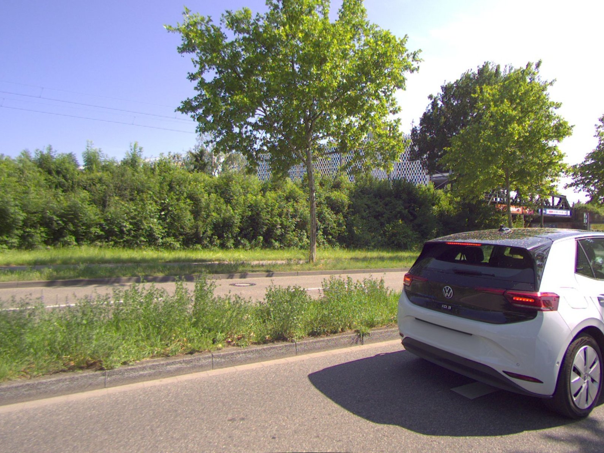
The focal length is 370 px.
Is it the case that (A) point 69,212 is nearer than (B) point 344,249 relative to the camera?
Yes

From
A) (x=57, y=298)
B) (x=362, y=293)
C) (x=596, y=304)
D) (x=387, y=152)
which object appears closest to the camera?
(x=596, y=304)

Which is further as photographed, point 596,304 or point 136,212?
point 136,212

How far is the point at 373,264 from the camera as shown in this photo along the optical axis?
50.6ft

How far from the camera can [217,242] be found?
2463 cm

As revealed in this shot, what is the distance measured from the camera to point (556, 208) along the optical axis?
59.6 metres

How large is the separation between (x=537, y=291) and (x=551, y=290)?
0.49ft

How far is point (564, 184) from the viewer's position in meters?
35.8

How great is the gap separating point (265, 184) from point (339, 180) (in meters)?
11.2

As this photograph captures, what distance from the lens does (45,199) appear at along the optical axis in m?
21.5

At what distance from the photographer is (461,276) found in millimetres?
3142

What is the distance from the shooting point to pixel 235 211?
83.5 feet

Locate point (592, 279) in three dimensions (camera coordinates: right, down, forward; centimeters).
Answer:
(261, 46, 326)

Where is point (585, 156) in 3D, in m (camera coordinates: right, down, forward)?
(25.86, -6.17, 33.13)

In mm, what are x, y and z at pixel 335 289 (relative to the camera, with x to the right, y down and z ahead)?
(579, 1031, 6302)

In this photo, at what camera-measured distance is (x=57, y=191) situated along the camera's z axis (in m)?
24.2

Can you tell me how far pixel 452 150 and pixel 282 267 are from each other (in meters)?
14.5

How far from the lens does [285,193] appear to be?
2987cm

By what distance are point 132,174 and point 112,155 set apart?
7.48ft

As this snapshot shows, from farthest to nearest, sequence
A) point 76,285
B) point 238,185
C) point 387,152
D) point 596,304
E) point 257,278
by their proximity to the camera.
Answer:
point 238,185 > point 387,152 > point 257,278 > point 76,285 > point 596,304

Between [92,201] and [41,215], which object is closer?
[41,215]

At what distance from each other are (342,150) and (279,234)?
11462 millimetres

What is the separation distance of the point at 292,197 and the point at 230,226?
6.72 meters
